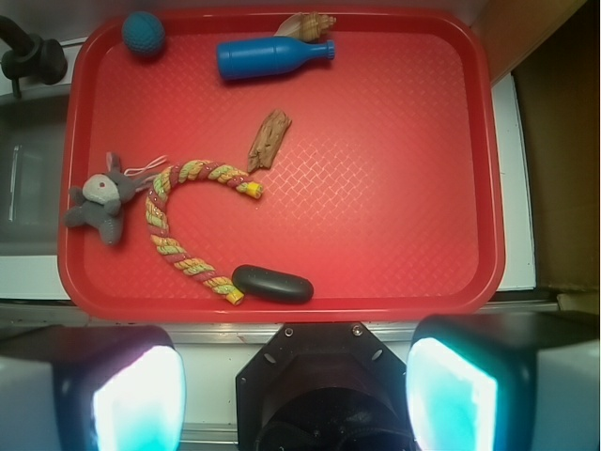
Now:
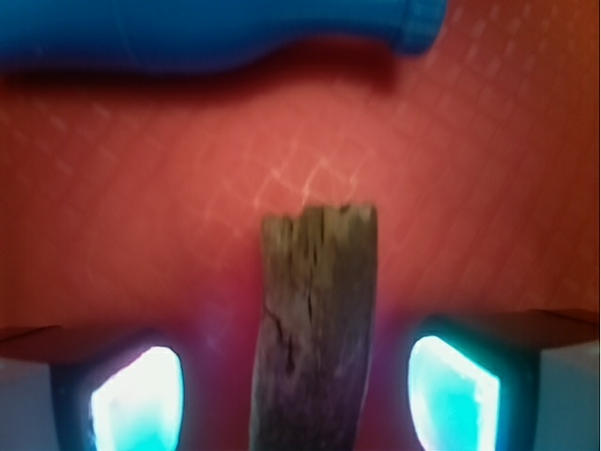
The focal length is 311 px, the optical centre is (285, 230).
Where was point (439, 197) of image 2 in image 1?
[323, 114]
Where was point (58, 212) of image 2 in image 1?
[230, 98]
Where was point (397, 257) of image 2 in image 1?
[309, 125]
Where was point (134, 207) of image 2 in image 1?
[249, 101]
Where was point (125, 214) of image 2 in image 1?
[246, 102]
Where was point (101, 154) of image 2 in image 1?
[244, 87]
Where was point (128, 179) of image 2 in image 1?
[249, 94]
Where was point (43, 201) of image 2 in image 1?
[226, 95]
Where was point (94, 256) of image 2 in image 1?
[236, 110]
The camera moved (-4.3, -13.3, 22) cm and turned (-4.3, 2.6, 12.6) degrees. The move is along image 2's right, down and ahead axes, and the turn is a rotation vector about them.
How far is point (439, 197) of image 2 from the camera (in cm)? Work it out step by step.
In image 1: (323, 114)
Lens distortion: small
Corrected for the turn = (323, 114) rotated by (4.3, -2.6, -12.6) degrees = (280, 83)
Parallax in x = 280 - 439 = -159 px
Pixels from centre = 280 - 285 = -5 px
Depth = (focal length · move right - pixels from centre · move ahead) / parallax = (311 · (-4.3) - (-5) · 22) / (-159) = (-1337.3 - (-110)) / (-159) = -1227.3 / (-159) = 7.7 cm
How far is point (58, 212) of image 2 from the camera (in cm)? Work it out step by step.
In image 1: (230, 98)
Lens distortion: too large to triangulate
Depth by eye ≈ 7.4 cm
